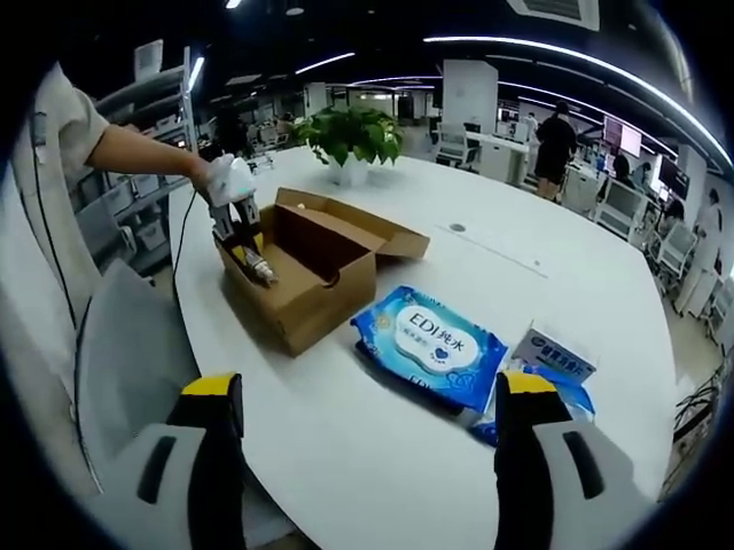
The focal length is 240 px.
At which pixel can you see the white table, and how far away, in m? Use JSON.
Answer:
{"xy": [380, 448], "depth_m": 0.201}

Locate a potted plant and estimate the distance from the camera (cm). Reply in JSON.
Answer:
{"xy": [349, 138], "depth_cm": 68.5}

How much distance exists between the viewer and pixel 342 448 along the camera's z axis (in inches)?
7.90

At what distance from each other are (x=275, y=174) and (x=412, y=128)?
501.9 centimetres

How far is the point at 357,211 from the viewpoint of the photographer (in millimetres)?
542

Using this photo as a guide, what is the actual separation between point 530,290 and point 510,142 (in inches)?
130.34

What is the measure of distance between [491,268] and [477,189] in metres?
0.51

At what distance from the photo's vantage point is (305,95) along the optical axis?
16.376 ft

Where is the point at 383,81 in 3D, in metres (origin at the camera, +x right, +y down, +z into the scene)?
(0.388, -4.738, 4.697)

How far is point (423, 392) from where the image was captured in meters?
0.25

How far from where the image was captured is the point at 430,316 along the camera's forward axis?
297mm

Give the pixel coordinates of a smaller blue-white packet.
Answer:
(577, 397)

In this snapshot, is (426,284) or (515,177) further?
(515,177)

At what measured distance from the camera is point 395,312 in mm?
305

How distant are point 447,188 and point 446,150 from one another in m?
2.81

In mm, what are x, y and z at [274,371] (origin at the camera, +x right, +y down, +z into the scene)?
(-120, 131, 275)

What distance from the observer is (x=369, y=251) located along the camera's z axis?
329 millimetres

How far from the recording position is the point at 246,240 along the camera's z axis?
396 mm

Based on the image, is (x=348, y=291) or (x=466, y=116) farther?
(x=466, y=116)
